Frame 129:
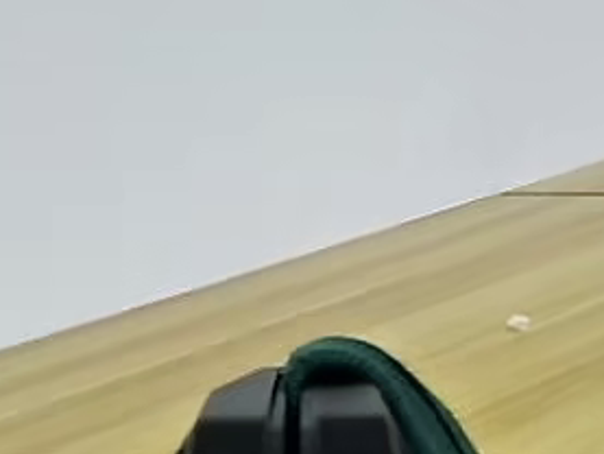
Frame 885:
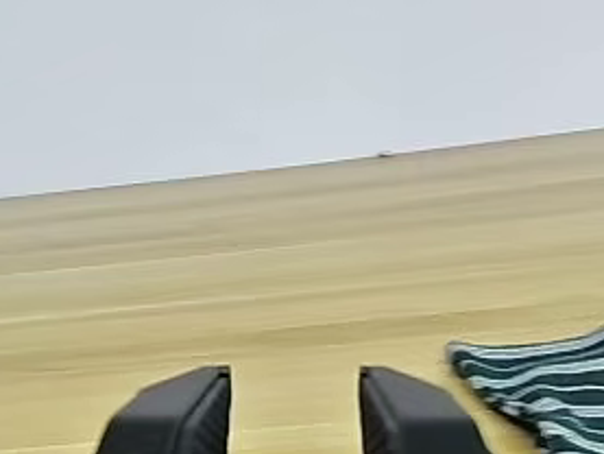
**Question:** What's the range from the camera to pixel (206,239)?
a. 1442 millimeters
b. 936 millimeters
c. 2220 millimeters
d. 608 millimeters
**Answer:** d

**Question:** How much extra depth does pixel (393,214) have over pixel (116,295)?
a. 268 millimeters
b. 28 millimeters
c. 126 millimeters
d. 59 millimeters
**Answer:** c

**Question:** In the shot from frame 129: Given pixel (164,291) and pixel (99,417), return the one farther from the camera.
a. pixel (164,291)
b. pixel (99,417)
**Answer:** a

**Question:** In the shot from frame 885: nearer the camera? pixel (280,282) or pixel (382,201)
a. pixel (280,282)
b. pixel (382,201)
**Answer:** a

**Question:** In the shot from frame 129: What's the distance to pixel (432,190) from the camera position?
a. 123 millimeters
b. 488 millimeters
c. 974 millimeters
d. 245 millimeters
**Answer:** c

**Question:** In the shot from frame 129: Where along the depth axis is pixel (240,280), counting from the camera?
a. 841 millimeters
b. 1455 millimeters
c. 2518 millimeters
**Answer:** a

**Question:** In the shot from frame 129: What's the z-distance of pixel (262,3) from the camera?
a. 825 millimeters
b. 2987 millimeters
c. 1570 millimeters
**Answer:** a

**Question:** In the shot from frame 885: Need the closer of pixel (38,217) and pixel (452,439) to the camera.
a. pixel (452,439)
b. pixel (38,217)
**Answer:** a

